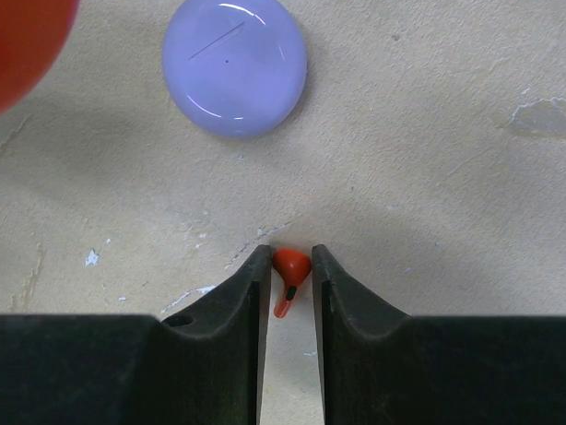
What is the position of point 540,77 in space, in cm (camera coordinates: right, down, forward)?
(9.2, -4.8, 12.6)

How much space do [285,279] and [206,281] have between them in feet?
0.12

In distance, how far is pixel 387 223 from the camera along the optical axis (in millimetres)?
146

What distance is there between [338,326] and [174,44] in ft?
0.33

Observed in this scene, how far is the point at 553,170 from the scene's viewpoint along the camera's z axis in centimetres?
13.3

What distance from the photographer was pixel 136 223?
0.518 ft

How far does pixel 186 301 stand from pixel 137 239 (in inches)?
1.40

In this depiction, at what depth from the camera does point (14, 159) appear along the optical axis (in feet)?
0.51

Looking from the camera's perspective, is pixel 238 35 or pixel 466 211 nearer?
pixel 238 35

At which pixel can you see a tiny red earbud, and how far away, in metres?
(290, 266), 0.148 metres

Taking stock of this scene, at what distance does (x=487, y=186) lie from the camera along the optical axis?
137 millimetres

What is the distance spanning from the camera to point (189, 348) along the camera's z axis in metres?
0.04

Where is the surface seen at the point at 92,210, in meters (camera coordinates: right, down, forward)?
(-0.083, -0.001, 0.159)

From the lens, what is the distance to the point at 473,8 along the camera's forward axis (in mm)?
122

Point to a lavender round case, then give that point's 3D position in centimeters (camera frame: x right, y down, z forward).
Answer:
(234, 62), at (-1.6, -4.8, 11.7)

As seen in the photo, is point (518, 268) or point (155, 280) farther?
point (155, 280)

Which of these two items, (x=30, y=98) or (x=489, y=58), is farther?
(x=30, y=98)

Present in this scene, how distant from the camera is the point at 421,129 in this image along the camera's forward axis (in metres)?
0.14

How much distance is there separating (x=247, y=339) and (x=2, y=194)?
0.486ft
